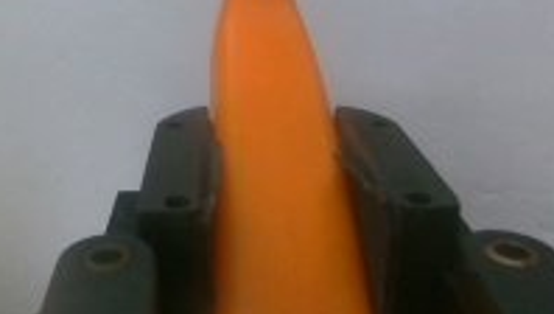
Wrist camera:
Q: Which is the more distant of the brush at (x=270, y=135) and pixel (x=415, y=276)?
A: The brush at (x=270, y=135) is more distant.
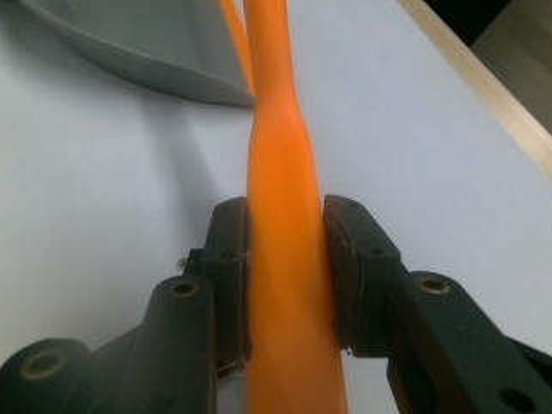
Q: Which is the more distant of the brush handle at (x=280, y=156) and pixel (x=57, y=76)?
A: Pixel (x=57, y=76) is more distant.
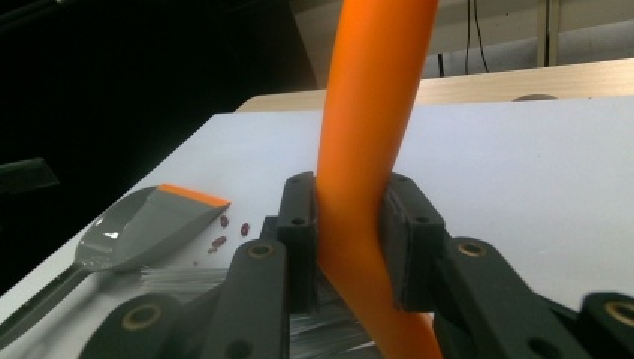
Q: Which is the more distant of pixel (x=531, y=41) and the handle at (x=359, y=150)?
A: Pixel (x=531, y=41) is more distant.
